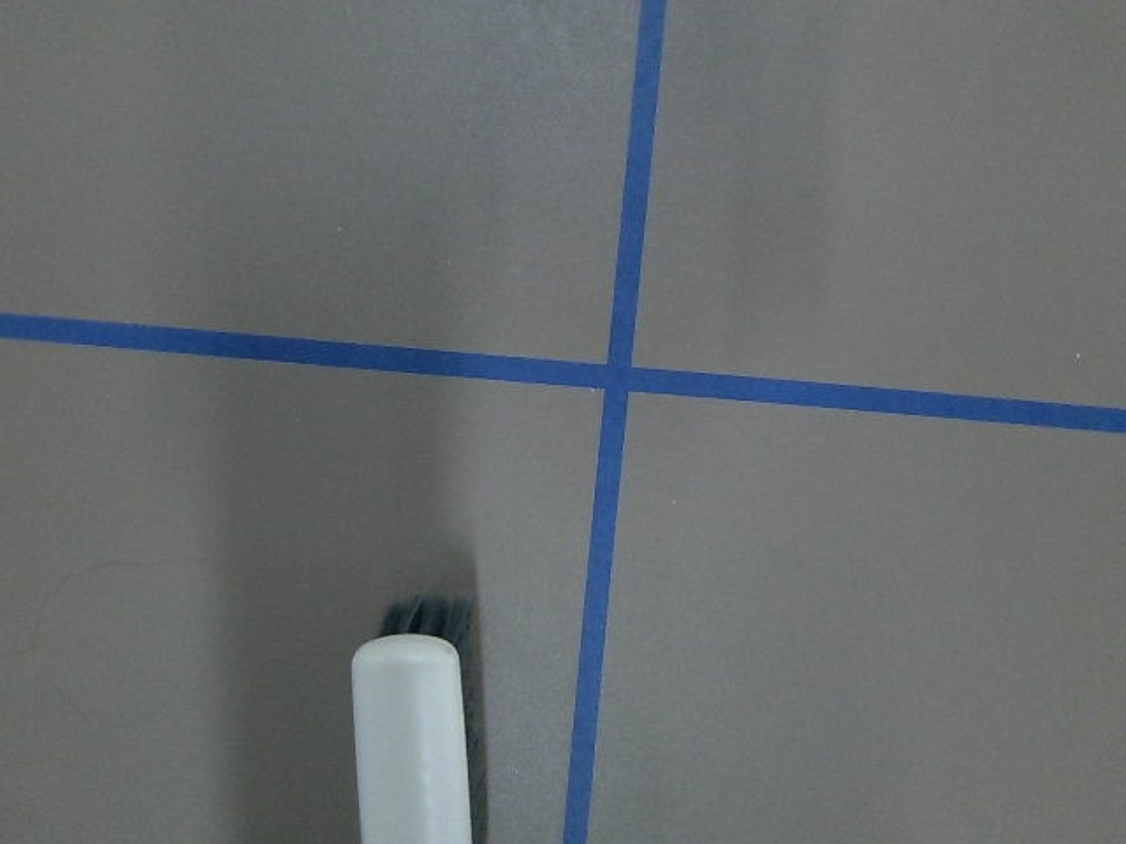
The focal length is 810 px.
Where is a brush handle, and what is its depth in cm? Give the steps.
Pixel: (412, 774)
Endpoints: (355, 744), (466, 737)
Size in the image = √((466 - 355)² + (744 - 737)²) = 111 px
Actual size ≈ 3.8 cm
Depth = focal length × actual size / size in the image = 810 × 3.8 / 111 = 27.7 cm
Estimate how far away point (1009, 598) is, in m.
0.34
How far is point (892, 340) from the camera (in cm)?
33.4
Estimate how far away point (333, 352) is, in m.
0.33
